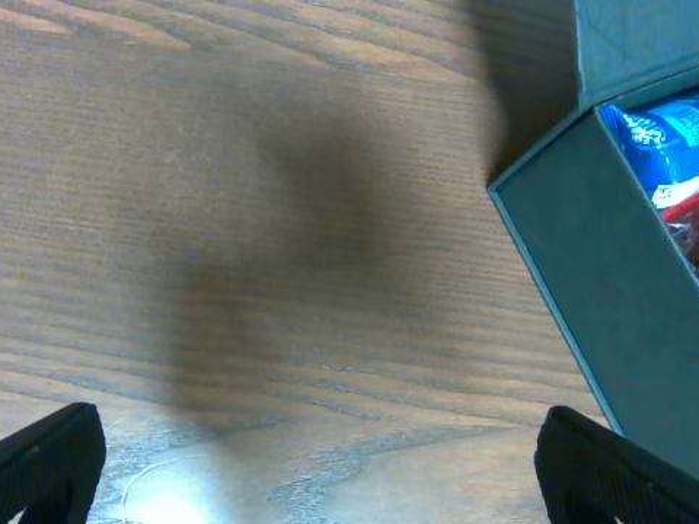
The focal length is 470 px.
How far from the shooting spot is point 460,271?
0.240m

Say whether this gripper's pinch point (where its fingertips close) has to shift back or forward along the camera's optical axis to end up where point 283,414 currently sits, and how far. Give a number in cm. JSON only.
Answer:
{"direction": "forward", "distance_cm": 11.3}

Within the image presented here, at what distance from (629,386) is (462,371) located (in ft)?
0.228

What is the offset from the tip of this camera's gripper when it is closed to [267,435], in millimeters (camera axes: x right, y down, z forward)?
(-29, 42, 110)

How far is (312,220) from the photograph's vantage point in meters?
0.232

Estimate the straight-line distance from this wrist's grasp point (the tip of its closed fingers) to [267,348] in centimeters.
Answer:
12.2

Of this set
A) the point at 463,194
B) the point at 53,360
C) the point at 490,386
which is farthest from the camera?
the point at 463,194

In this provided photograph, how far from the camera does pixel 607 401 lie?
229 millimetres

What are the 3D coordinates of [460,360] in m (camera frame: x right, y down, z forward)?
(0.053, 0.047, 0.230)

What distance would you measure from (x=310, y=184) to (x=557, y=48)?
17.4 cm

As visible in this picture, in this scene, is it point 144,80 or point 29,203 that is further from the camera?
point 144,80

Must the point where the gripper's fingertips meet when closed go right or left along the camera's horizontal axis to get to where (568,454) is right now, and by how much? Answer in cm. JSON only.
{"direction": "right", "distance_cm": 4.6}

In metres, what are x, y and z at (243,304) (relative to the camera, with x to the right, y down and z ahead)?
(-0.049, 0.020, 0.216)

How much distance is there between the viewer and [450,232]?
9.62 inches

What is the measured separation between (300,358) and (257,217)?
0.231ft

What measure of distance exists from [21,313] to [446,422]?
19.7 centimetres

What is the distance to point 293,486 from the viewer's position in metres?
0.202

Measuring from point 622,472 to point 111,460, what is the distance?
19.0 cm

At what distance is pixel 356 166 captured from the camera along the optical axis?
0.797 ft

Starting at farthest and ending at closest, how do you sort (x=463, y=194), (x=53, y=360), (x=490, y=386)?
(x=463, y=194) > (x=490, y=386) > (x=53, y=360)

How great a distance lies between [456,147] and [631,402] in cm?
14.6

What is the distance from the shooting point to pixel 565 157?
193 mm

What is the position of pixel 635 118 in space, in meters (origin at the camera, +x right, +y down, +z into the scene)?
(0.114, -0.058, 0.197)

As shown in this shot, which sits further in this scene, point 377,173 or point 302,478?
point 377,173

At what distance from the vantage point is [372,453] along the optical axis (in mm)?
211

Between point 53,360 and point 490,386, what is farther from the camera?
point 490,386

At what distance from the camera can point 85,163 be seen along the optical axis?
0.711 feet
